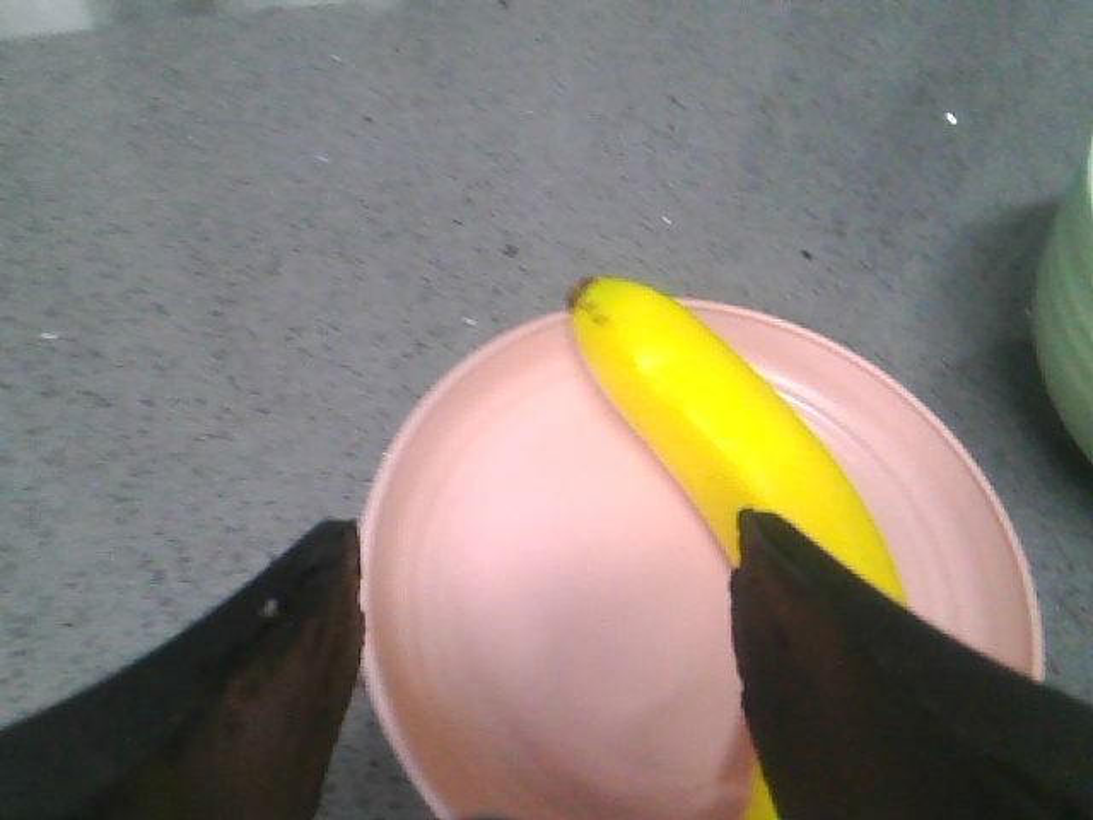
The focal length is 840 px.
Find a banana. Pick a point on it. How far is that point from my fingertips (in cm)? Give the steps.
Where the fingertips would meet: at (544, 615), depth ≈ 11.6 cm
Banana: at (723, 431), depth ≈ 24.5 cm
Forward = object depth - fingertip depth = 24.5 - 11.6 = 12.9 cm
Right of the fingertips ≈ 5.1 cm
Down from the fingertips ≈ -1.7 cm
Total distance = sqrt(forward^2 + right^2 + down^2) = sqrt(12.9^2 + 5.1^2 + (-1.7)^2) = 14.0 cm
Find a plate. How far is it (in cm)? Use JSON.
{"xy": [552, 667], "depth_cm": 25.1}
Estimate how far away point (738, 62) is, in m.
0.458
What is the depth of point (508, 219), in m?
0.366
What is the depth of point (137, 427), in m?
0.288
